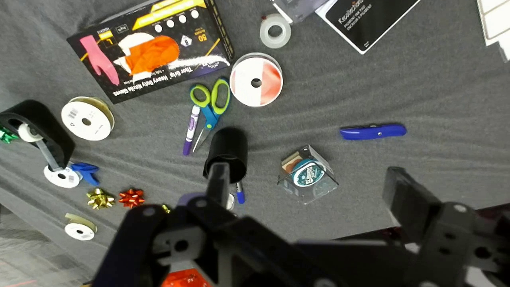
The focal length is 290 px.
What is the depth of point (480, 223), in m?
0.112
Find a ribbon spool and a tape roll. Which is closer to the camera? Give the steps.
Ribbon spool: at (87, 116), depth ≈ 61.9 cm
Tape roll: at (275, 20), depth ≈ 49.7 cm
Compare the depths: 49.7 < 61.9
Answer: tape roll
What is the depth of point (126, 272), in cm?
8.0
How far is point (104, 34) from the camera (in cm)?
47.5
